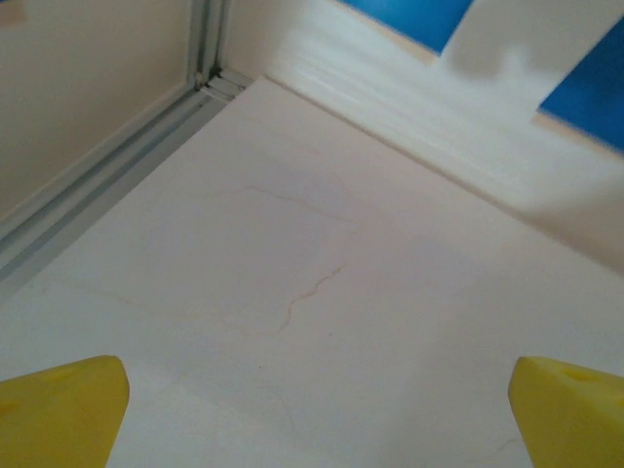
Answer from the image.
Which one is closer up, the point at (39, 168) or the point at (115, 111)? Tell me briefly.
Should be the point at (39, 168).
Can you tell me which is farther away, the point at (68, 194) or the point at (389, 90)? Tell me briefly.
the point at (389, 90)
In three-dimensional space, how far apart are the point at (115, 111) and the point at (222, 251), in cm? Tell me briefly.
Estimated: 19.8 centimeters.
